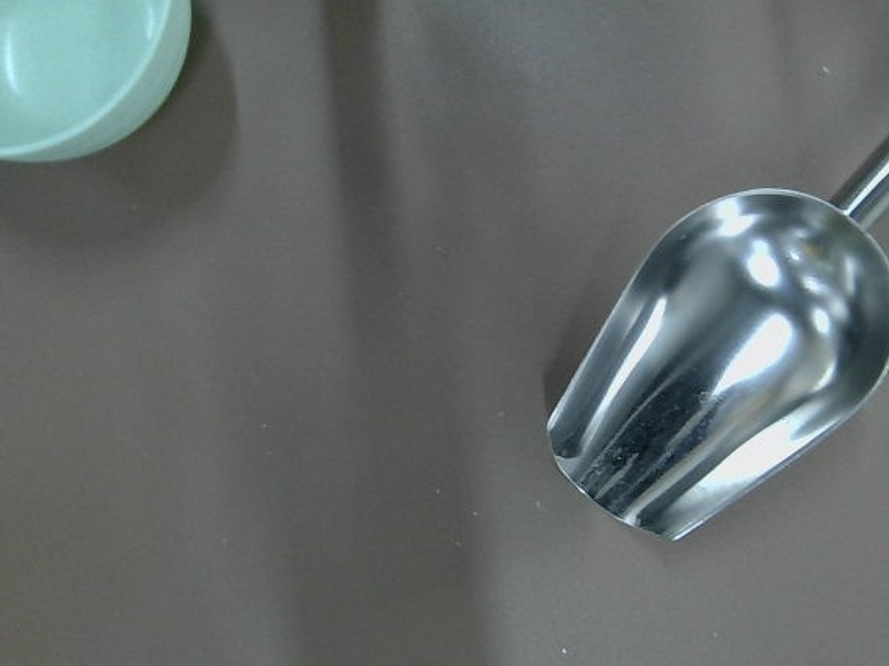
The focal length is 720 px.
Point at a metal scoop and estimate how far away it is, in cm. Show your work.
Position in the image: (747, 337)
Endpoints: (745, 191), (880, 379)
Apparent size = sqrt((880 - 745)^2 + (379 - 191)^2) = 231 px
Actual size ≈ 8.7 cm
Depth = focal length * actual size / apparent size = 720 * 8.7 / 231 = 27.1 cm
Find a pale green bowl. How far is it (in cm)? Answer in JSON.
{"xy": [88, 58], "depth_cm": 32.5}
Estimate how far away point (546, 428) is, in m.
0.32
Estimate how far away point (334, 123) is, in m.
0.32
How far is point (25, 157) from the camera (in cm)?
28.1
